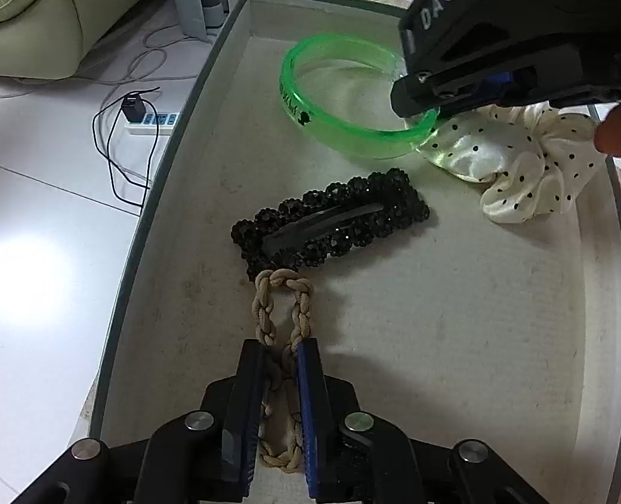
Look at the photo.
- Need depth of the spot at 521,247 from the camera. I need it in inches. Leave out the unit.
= 6.2
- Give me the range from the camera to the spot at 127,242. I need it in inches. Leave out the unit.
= 28.6
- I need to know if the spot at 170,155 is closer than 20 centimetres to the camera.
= yes
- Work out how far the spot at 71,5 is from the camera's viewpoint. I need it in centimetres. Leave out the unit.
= 52.0
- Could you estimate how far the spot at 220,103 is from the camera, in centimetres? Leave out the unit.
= 16.4
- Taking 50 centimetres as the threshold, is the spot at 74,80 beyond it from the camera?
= yes
